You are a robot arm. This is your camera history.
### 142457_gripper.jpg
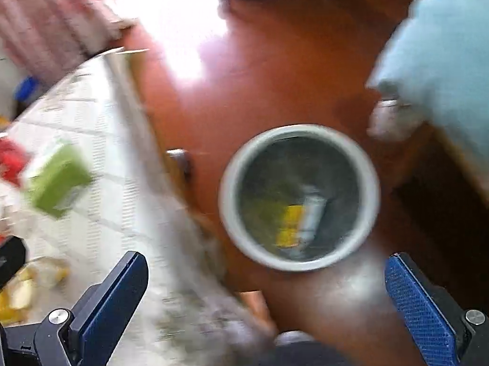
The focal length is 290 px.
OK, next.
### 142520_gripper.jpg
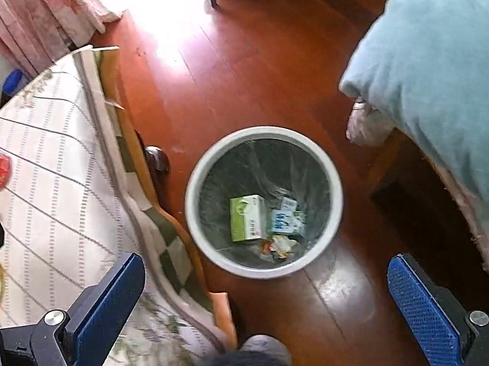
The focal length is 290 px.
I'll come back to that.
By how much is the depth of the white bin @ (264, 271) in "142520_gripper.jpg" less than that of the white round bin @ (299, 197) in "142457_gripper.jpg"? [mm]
285 mm.

